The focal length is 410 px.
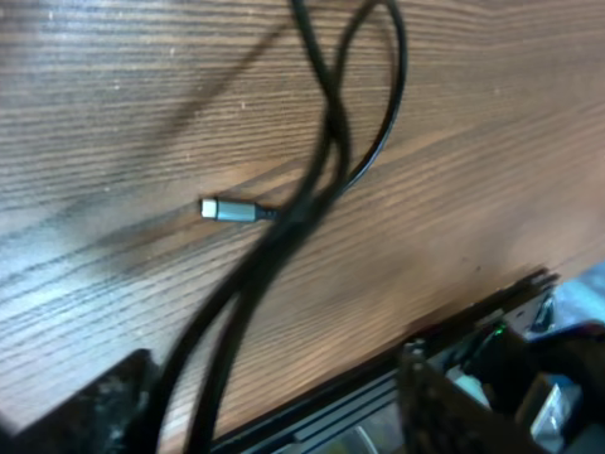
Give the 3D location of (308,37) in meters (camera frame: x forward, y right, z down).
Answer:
(0.186, 0.002, -0.086)

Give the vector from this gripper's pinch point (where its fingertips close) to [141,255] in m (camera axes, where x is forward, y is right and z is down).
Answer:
(0.093, -0.070, -0.021)

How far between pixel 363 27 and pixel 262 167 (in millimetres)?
84

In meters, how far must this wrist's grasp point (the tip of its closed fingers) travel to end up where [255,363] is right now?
0.191

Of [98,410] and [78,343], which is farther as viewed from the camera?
[78,343]

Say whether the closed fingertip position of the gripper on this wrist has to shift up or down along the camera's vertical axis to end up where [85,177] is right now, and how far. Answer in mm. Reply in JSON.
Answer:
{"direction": "up", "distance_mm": 54}

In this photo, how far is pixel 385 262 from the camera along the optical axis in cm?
30.8

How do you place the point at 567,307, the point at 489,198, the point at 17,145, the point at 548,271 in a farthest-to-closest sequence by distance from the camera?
the point at 567,307 → the point at 548,271 → the point at 489,198 → the point at 17,145

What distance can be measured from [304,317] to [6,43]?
22.0cm

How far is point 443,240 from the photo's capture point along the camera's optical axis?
1.120 feet

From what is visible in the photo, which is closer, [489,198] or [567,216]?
[489,198]

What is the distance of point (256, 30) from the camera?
17.0cm

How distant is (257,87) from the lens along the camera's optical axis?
0.601ft

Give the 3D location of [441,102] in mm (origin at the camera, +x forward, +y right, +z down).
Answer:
(260, 87, -78)

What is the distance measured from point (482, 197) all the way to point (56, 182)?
0.311 meters

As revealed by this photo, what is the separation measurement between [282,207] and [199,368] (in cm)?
11.1

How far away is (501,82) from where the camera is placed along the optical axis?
285mm

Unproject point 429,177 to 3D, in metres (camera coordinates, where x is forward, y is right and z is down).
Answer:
(0.289, 0.088, -0.035)

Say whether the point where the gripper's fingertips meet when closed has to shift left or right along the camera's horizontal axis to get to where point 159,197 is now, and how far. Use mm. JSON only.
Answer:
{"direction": "left", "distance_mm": 58}

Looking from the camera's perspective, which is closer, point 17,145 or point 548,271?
point 17,145

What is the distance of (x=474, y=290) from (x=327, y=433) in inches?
8.11

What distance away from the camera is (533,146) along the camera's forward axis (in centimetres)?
35.6

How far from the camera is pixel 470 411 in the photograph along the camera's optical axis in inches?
2.65

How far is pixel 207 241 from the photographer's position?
20.6 centimetres

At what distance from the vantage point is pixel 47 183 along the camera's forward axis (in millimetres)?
151

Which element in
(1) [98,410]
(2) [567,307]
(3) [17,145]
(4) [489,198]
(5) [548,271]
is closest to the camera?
(1) [98,410]

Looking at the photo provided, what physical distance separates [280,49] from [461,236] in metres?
0.244
